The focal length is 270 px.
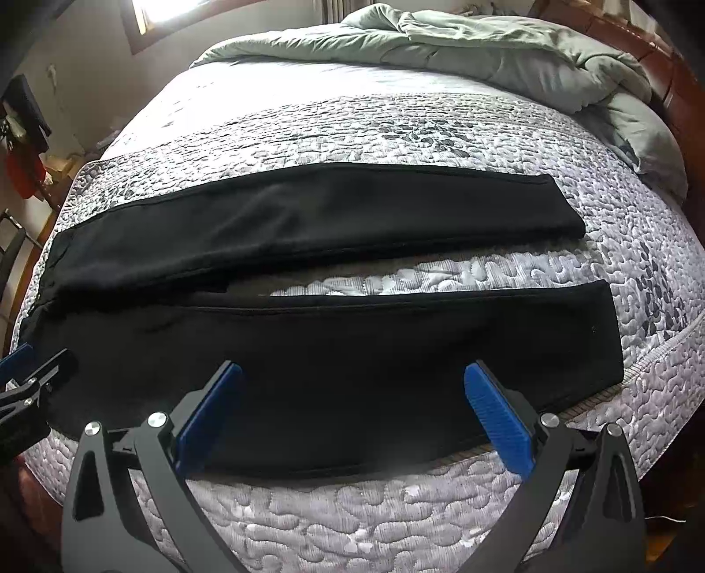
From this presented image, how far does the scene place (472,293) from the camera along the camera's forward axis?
0.219m

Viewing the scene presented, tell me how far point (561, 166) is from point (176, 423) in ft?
1.767

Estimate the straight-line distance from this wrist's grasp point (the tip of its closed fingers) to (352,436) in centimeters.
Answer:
8.4

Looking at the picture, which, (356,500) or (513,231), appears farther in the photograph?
(513,231)

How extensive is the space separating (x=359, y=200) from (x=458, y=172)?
128mm

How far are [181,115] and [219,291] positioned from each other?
2.429ft

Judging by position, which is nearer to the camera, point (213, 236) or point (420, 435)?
point (420, 435)

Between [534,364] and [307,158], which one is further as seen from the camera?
[307,158]

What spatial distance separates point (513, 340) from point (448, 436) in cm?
9.7

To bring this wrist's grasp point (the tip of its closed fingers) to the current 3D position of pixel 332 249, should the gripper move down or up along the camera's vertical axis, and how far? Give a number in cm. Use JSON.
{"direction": "up", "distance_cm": 7.3}

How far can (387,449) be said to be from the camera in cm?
17.2

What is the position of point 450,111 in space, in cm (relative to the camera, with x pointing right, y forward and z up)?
(18.7, 41.6, 34.4)

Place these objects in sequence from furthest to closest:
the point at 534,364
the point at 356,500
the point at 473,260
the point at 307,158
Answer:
1. the point at 307,158
2. the point at 473,260
3. the point at 534,364
4. the point at 356,500

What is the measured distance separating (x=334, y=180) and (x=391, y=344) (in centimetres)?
18.7

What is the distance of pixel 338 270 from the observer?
9.61 inches

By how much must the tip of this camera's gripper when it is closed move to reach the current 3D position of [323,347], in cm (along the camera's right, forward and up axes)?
(-2.3, 7.7, -0.8)

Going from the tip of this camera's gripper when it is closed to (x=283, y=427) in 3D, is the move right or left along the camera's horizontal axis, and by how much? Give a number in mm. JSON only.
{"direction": "left", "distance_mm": 53}

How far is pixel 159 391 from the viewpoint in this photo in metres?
0.190

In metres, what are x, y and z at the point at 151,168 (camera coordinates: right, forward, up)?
(-0.400, 0.391, 0.243)

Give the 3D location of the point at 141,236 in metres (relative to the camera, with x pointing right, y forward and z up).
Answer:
(-0.281, 0.276, 0.072)

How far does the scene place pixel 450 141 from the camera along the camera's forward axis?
34.9cm

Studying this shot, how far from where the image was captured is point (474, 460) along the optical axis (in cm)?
16.4

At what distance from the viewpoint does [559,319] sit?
20.1 cm

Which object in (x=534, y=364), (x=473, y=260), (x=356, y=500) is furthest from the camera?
(x=473, y=260)

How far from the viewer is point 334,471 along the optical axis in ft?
0.543

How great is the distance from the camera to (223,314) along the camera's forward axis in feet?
0.723

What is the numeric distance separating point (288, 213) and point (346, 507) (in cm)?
27.2
